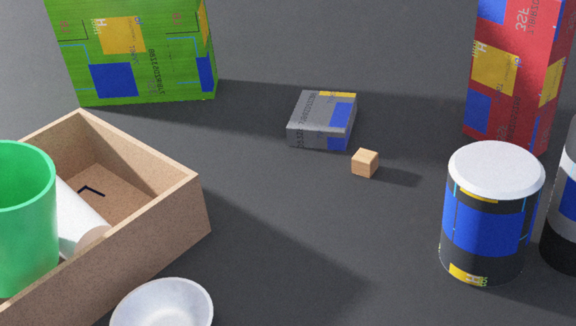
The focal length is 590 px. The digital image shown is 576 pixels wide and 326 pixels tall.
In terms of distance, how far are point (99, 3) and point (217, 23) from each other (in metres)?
0.296

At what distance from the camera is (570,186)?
0.471m

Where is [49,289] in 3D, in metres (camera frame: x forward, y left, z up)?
(0.467, 0.189, -0.101)

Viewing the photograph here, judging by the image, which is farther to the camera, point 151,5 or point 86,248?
point 151,5

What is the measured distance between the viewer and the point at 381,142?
69.1cm

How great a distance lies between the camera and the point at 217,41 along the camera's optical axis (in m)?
0.931

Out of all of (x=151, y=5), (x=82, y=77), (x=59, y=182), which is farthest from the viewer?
(x=82, y=77)

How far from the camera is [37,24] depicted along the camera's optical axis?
1.040 m

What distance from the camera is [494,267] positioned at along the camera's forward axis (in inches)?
19.40

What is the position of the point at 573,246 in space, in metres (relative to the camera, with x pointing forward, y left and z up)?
(0.497, -0.241, -0.071)

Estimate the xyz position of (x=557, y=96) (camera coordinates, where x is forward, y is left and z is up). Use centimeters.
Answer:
(60.7, -27.7, 6.9)

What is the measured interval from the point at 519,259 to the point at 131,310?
0.333 meters

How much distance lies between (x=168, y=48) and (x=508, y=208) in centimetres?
47.3

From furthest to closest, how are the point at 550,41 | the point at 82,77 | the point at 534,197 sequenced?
1. the point at 82,77
2. the point at 550,41
3. the point at 534,197

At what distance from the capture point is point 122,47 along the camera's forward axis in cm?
74.9

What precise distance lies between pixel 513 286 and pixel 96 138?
1.501 feet

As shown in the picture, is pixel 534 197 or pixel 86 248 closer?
pixel 534 197

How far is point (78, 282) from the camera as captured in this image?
1.598 feet

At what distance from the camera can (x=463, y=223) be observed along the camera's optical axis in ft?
1.571

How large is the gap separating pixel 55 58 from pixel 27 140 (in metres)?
0.352

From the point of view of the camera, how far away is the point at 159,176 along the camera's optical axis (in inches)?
23.56

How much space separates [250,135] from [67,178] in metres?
0.218

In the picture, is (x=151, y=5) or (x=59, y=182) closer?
(x=59, y=182)
